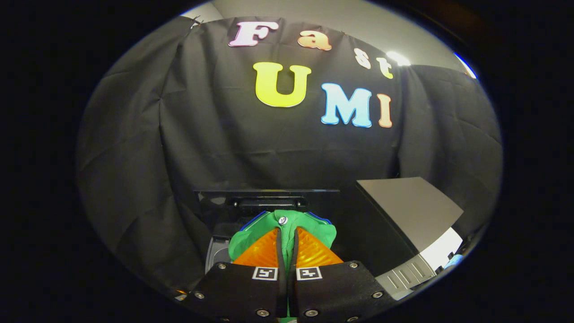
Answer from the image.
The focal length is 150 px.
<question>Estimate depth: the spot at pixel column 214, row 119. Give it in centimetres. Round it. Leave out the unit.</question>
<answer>60</answer>
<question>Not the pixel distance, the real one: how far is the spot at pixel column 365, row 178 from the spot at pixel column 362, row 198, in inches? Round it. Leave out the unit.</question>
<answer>29</answer>
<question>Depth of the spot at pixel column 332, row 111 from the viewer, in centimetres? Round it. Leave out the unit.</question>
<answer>79</answer>
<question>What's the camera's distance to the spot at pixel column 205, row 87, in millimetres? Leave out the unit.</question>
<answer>505</answer>
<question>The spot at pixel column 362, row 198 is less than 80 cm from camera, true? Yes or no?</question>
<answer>Yes</answer>
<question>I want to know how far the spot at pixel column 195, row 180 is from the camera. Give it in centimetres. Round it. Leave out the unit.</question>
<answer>64</answer>
